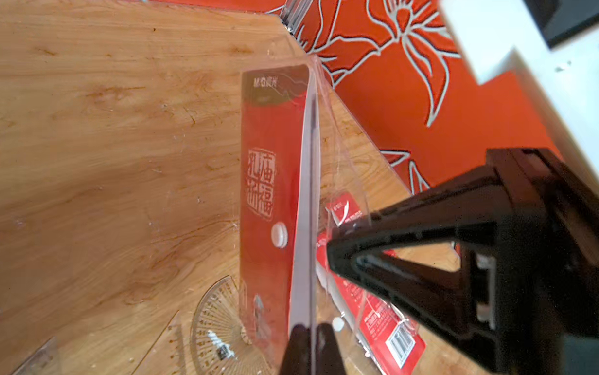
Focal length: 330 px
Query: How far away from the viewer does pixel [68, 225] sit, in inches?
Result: Maybe 10.7 in.
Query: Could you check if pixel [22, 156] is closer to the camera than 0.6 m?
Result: Yes
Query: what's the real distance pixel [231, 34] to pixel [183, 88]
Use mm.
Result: Roughly 164 mm.
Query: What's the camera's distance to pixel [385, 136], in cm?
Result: 63.1 cm from the camera.
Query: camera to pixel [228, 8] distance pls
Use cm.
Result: Somewhere near 58.1 cm.
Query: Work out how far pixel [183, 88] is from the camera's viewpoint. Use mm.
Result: That's 406 mm.
